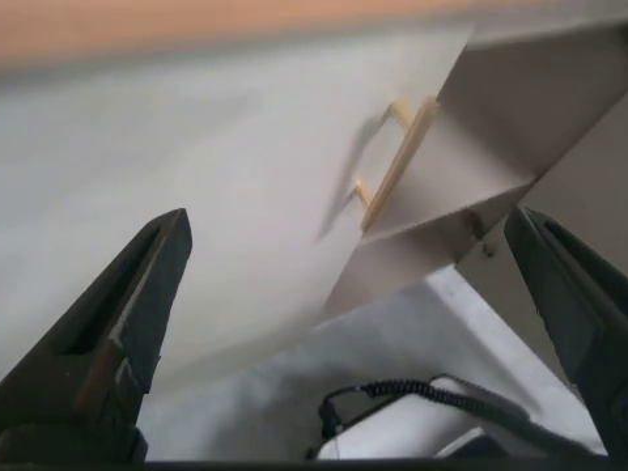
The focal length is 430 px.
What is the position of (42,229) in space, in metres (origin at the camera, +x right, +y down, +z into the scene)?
(-0.118, -0.003, 0.185)

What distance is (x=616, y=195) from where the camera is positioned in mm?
576

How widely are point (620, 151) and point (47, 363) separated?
671mm

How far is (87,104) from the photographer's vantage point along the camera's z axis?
0.146 metres

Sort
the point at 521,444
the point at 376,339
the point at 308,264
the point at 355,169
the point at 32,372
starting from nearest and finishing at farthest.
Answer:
the point at 32,372 < the point at 355,169 < the point at 308,264 < the point at 521,444 < the point at 376,339

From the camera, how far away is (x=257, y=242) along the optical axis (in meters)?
0.323

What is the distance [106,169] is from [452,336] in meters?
0.883

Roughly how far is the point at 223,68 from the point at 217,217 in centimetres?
11.3

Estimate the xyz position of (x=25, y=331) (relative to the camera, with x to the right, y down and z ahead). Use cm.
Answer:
(-17.0, 5.7, 24.9)

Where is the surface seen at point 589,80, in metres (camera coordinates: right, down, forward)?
(0.369, -0.208, 0.560)

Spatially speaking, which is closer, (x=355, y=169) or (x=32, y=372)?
(x=32, y=372)

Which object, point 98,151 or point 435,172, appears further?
point 435,172

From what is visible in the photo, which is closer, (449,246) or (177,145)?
(177,145)

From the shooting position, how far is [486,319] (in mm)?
965

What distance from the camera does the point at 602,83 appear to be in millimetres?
547

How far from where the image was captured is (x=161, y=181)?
0.660 ft

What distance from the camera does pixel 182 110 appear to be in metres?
0.171

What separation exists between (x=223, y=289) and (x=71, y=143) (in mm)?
225

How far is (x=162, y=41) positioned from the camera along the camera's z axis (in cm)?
14.0

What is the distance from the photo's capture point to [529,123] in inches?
25.92

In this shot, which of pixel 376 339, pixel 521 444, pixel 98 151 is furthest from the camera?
pixel 376 339

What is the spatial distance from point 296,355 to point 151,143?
0.716 meters

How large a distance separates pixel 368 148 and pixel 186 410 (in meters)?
0.635
